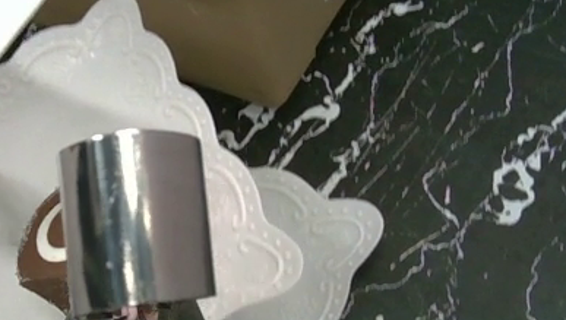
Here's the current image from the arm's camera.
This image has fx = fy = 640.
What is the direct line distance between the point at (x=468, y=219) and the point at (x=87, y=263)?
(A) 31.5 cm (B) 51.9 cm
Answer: (A) 31.5 cm
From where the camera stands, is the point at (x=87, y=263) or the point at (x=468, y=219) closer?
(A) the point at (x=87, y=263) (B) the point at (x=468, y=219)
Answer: (A) the point at (x=87, y=263)
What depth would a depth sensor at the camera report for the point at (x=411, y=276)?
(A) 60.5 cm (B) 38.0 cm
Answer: (B) 38.0 cm
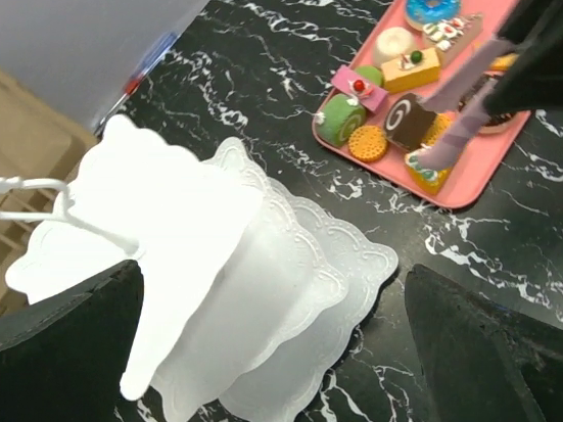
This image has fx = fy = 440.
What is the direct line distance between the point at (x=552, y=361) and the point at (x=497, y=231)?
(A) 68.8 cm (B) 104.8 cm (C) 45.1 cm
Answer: (C) 45.1 cm
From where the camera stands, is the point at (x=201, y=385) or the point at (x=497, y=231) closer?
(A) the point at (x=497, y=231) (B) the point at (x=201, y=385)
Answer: (B) the point at (x=201, y=385)
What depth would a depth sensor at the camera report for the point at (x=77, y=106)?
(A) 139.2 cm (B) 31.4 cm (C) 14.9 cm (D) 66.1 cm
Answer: (D) 66.1 cm
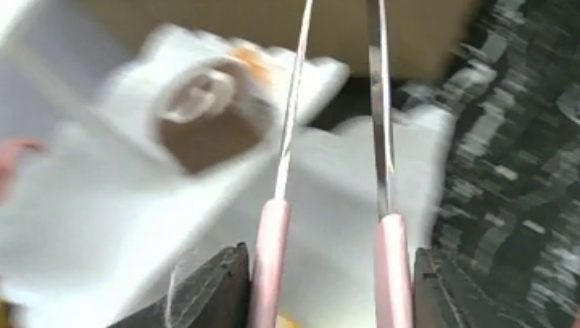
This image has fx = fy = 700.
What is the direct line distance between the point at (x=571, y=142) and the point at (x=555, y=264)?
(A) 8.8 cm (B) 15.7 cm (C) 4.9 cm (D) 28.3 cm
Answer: (A) 8.8 cm
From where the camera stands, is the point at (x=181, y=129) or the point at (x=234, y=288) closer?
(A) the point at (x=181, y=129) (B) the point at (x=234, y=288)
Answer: (B) the point at (x=234, y=288)
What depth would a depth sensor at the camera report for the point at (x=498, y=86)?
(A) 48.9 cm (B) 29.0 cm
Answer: (A) 48.9 cm
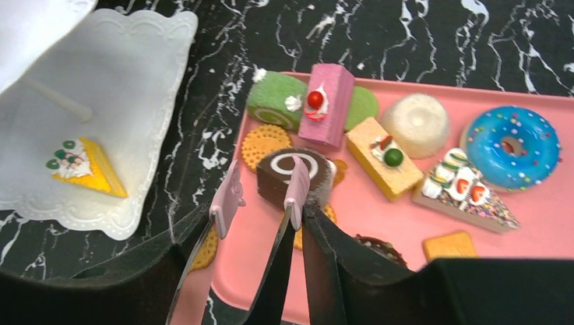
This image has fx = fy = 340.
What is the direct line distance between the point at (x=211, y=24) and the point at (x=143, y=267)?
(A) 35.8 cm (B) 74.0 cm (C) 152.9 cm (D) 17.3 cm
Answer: (A) 35.8 cm
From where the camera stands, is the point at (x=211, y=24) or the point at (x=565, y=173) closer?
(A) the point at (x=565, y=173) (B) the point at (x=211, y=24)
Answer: (A) the point at (x=565, y=173)
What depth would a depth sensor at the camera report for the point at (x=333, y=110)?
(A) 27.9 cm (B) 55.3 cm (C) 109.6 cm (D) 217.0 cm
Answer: (A) 27.9 cm
